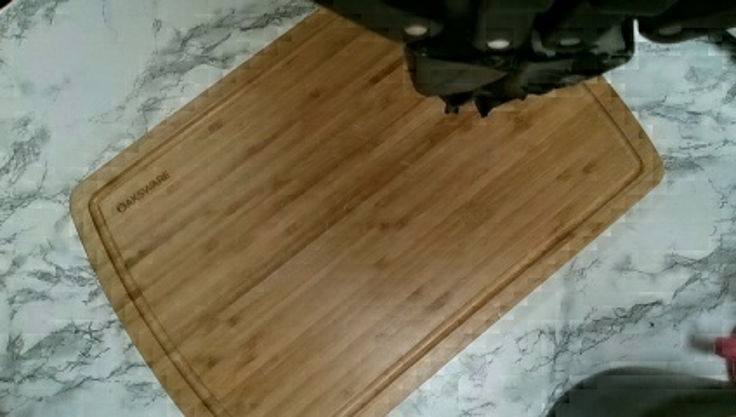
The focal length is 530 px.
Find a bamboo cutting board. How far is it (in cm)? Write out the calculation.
Position in the image: (348, 252)
Edge pixels: (254, 58), (466, 342)
Size in pixels = √((466 - 254)² + (342 - 58)²) = 354 px
Physical size ≈ 29.2 cm
Distance = focal length · physical size / size in pixels = 530 · 29.2 / 354 = 43.7 cm
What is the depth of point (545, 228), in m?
0.420
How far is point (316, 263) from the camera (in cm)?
41.9
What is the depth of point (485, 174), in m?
0.429
